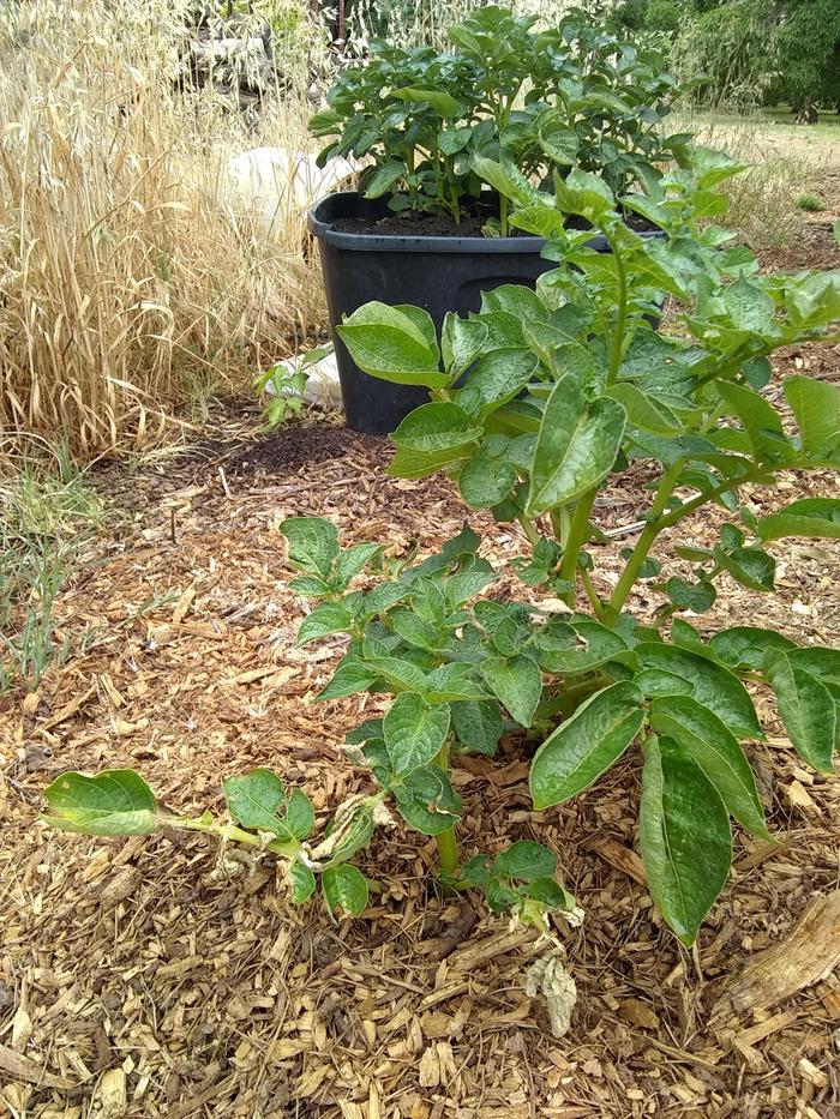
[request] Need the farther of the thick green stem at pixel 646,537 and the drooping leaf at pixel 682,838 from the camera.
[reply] the thick green stem
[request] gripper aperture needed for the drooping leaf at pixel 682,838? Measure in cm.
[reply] 4.1 centimetres
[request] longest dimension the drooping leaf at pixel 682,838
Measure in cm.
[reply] 9.0 centimetres
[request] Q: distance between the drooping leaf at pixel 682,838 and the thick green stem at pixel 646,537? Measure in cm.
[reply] 17.7 centimetres
